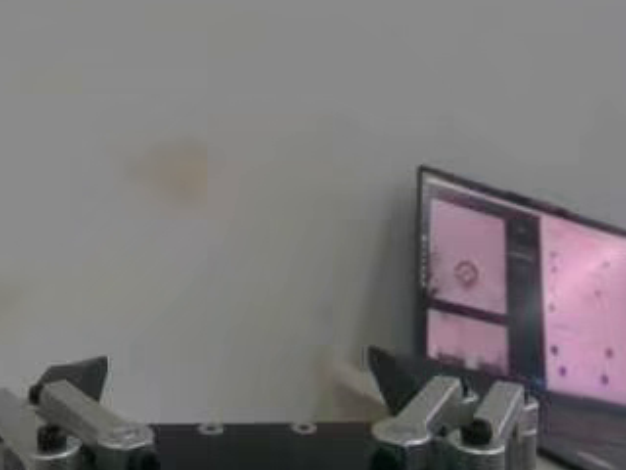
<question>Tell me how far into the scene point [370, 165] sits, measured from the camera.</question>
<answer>~80.4 centimetres.</answer>
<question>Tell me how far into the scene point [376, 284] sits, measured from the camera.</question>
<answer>~81.7 centimetres.</answer>
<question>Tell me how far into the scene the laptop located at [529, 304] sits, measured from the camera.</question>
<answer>~81.6 centimetres.</answer>
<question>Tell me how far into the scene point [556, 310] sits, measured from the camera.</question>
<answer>~83.5 centimetres.</answer>
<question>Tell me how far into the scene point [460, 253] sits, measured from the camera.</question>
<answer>~78.8 centimetres.</answer>
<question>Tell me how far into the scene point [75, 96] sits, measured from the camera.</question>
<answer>~63.9 centimetres.</answer>
